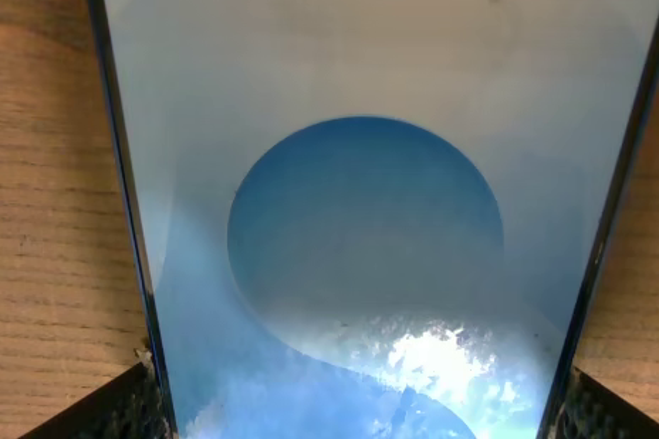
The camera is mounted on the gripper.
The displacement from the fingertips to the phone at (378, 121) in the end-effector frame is 0.3cm to the right, 5.7cm up and 0.5cm back.
